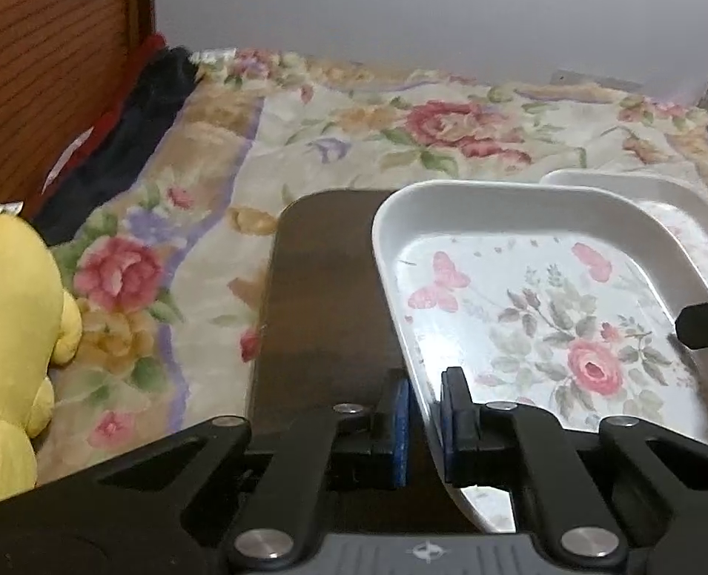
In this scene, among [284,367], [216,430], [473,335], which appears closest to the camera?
[216,430]

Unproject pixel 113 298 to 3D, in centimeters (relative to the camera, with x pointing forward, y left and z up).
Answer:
(58.8, 27.5, -1.6)

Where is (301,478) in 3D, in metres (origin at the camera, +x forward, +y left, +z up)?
(0.079, 0.008, -0.028)

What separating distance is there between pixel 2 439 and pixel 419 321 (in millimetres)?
400

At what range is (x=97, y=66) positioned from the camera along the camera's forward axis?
89.0 cm

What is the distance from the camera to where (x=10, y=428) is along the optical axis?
404 millimetres

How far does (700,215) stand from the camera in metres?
0.34

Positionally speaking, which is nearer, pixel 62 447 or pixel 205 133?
pixel 62 447

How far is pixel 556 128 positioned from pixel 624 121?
227mm

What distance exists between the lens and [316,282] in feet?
0.99

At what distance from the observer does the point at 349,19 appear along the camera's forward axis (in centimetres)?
183.9

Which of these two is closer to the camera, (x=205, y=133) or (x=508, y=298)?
(x=508, y=298)

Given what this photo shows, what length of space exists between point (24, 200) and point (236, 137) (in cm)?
40.3

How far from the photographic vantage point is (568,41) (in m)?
1.86

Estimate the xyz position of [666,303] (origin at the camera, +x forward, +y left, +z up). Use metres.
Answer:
(0.210, -0.133, -0.008)

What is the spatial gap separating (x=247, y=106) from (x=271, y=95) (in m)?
0.08

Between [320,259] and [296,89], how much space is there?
93.1cm

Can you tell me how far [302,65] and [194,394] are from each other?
957 mm

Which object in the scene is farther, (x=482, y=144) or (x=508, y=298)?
(x=482, y=144)

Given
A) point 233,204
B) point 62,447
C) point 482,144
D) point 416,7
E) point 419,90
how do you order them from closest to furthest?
1. point 62,447
2. point 233,204
3. point 482,144
4. point 419,90
5. point 416,7

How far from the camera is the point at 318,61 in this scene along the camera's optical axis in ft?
4.26

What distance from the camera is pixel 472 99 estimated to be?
1.22m

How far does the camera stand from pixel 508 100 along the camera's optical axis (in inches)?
48.99
